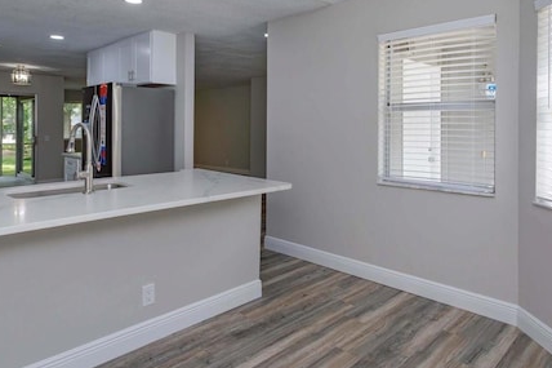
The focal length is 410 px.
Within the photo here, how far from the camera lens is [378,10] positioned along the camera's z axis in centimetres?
317

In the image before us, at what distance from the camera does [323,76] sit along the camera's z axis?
3.64 meters

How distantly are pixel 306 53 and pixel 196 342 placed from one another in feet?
8.52

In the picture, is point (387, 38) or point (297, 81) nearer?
point (387, 38)

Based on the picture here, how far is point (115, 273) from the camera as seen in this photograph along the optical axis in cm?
237

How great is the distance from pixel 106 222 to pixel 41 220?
1.79 ft

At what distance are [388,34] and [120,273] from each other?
2544 mm

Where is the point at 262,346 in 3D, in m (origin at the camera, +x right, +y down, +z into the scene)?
(-0.07, 0.93, 2.46)

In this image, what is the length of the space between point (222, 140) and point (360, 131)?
7.13 metres

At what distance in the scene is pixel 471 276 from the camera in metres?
2.87

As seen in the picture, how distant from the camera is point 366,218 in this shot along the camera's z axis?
346 centimetres

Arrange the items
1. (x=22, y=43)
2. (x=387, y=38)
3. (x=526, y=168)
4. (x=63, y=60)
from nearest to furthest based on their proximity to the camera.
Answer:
(x=526, y=168) < (x=387, y=38) < (x=22, y=43) < (x=63, y=60)

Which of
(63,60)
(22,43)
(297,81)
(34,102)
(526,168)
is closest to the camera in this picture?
(526,168)

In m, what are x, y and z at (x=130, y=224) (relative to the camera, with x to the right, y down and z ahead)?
(-0.82, 0.22, 2.40)

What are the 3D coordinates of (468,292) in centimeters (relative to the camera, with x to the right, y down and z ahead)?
(136, 75, 289)

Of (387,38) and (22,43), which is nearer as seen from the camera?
(387,38)

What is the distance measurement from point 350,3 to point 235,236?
2160mm

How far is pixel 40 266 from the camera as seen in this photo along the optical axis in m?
2.08

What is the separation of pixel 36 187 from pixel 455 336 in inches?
108

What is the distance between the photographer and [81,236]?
221 cm

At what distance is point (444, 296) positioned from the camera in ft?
9.88

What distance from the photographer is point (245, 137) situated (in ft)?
30.9
